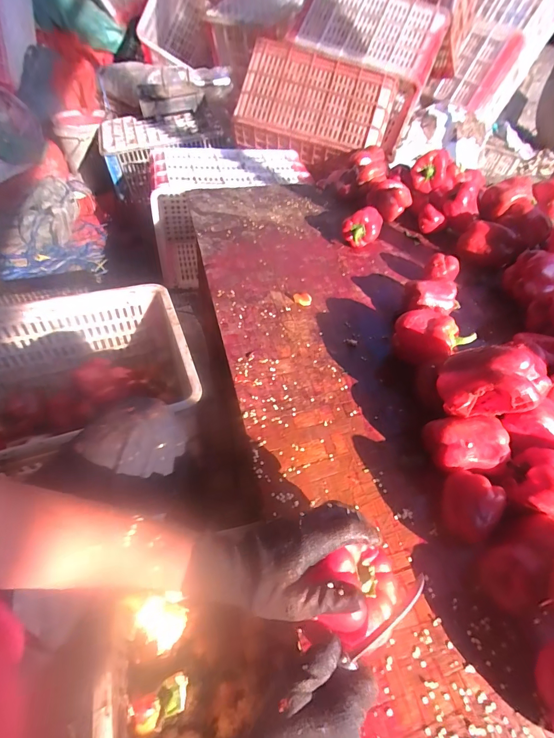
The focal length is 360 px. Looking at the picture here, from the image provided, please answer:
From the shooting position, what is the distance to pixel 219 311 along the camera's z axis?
26.20 inches

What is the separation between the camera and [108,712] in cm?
34.6

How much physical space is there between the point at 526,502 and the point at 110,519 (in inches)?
16.94

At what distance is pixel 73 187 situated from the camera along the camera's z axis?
1.56 meters

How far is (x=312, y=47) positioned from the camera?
1029 mm

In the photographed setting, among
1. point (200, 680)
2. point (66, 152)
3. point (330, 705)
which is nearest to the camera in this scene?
point (330, 705)

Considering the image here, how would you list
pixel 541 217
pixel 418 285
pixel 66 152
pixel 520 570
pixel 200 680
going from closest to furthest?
pixel 520 570, pixel 200 680, pixel 418 285, pixel 541 217, pixel 66 152

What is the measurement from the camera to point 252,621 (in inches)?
19.48

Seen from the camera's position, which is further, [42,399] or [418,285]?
[42,399]

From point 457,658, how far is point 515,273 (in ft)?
2.17

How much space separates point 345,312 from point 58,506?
54.2cm

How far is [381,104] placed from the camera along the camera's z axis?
3.908 feet

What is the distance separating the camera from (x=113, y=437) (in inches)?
15.48

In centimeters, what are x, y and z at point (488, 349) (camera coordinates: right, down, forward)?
(26.3, -2.4, 45.3)

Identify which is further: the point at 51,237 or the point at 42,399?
the point at 51,237

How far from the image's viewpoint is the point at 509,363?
433 millimetres

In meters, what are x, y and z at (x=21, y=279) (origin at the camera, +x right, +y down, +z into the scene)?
(-0.860, -0.302, 1.230)

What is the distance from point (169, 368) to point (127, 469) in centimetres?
53.5

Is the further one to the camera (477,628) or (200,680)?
(200,680)

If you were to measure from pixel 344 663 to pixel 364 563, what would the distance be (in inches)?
3.05

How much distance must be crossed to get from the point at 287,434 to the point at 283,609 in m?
0.24

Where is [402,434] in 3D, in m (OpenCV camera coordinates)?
(0.176, 0.092, 0.511)

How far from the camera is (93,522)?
0.940ft
